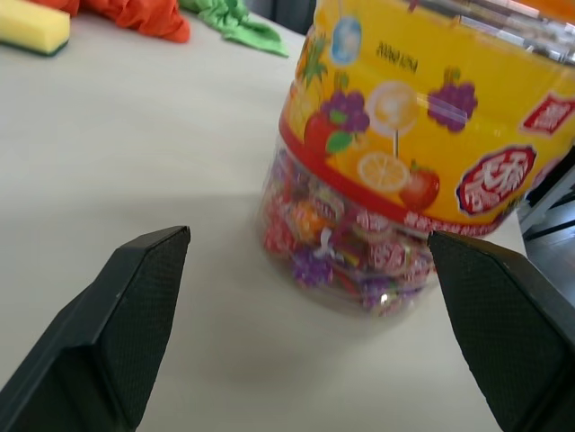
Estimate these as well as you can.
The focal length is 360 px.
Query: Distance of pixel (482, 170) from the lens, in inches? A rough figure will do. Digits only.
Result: 5
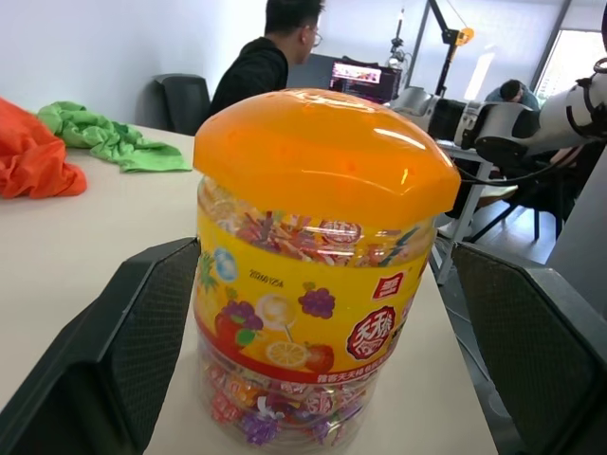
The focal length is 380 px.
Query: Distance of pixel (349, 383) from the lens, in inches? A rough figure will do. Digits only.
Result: 8
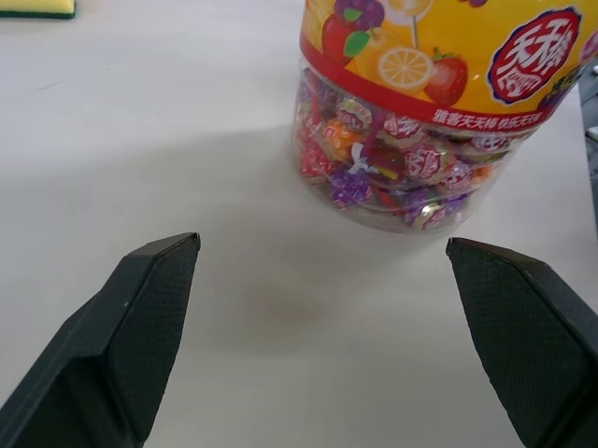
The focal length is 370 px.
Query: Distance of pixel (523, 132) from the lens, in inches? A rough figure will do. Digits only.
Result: 6
